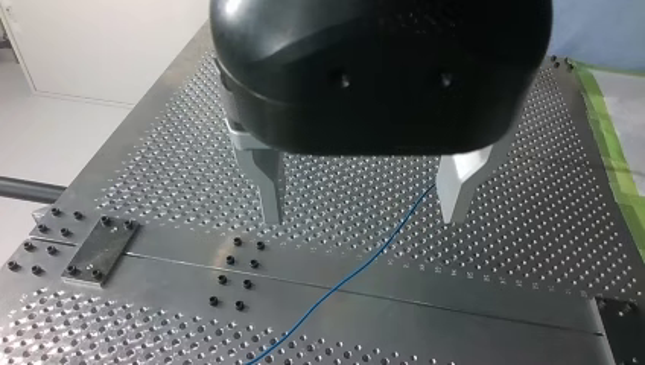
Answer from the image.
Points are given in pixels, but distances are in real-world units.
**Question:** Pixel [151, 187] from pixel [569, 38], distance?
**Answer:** 107.2 cm

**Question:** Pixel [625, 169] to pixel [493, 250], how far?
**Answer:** 33.0 cm

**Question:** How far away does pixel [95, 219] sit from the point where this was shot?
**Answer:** 60.3 cm

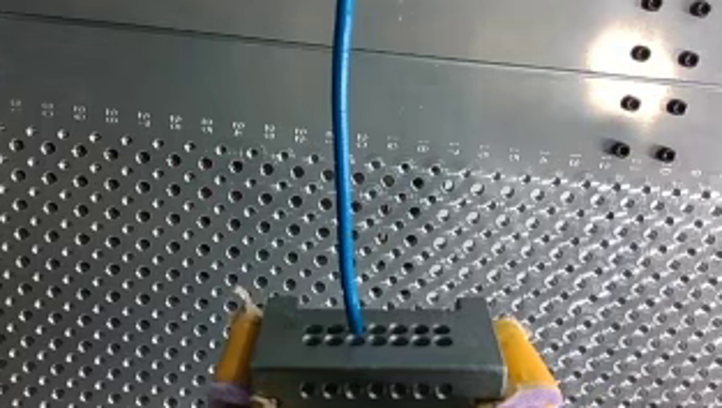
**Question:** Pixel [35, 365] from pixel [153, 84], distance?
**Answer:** 22.2 cm

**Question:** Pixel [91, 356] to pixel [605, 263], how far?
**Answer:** 36.7 cm

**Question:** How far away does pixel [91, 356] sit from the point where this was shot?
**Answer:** 49.4 cm

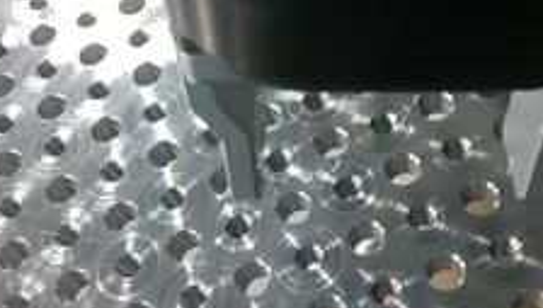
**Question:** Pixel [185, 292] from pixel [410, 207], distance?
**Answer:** 5.7 cm

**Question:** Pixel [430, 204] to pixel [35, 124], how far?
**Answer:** 11.3 cm

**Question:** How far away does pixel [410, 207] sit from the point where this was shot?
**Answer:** 17.2 cm

